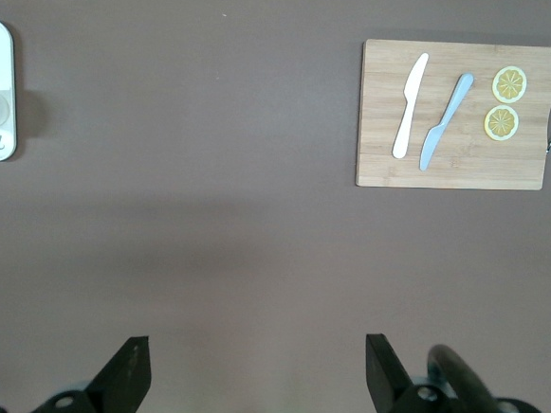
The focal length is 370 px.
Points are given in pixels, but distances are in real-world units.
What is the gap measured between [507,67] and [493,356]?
53.3 centimetres

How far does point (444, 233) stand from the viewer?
0.65 metres

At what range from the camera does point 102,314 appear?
659mm

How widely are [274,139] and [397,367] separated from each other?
0.53 m

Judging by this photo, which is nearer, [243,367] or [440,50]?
[440,50]

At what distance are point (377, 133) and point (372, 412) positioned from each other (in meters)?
0.53

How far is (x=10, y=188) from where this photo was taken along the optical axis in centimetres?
61.9

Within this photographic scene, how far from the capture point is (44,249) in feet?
2.09

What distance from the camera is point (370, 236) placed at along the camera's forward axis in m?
0.65

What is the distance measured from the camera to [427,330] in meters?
0.68

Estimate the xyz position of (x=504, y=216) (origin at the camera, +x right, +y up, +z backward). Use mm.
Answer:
(413, -18, -651)

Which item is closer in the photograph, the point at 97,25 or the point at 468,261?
the point at 97,25

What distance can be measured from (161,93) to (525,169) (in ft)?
2.09

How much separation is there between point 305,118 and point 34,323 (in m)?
0.60

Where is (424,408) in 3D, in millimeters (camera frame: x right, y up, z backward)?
(41, -55, -99)

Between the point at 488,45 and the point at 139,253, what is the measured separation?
686 millimetres

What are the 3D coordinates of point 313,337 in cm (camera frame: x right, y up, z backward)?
(7.0, -24.3, -67.7)

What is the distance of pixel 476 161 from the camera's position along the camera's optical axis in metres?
0.62

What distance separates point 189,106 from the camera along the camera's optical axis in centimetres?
60.6

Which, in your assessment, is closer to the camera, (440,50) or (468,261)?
(440,50)

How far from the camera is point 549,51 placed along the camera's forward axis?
0.60 metres
